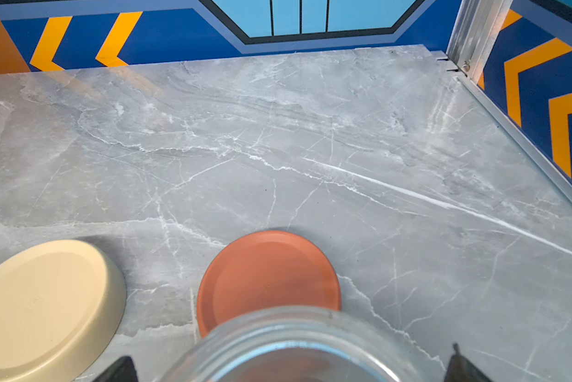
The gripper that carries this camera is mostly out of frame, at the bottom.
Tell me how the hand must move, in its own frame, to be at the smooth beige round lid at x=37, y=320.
Left 14.0 cm; down 4.5 cm; forward 6.0 cm
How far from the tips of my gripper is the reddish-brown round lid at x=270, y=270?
9.5 cm
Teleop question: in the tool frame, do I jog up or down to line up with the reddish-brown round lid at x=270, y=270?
Down
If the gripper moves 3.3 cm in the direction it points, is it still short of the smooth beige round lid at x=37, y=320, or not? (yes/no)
Yes
